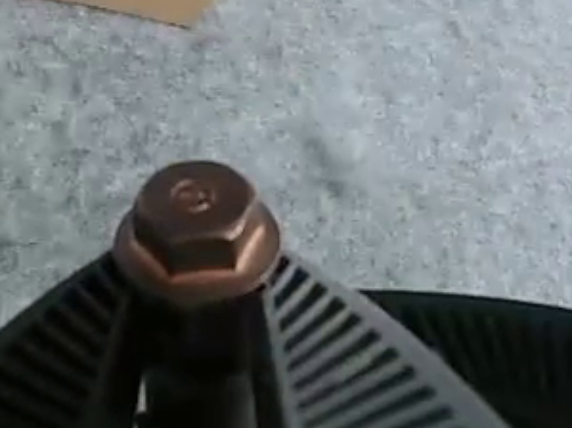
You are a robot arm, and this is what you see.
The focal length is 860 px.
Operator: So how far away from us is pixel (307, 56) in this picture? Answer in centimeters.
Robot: 34.2
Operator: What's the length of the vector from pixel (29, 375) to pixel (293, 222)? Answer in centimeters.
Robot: 19.0
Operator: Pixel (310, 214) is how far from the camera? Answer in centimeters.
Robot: 29.2
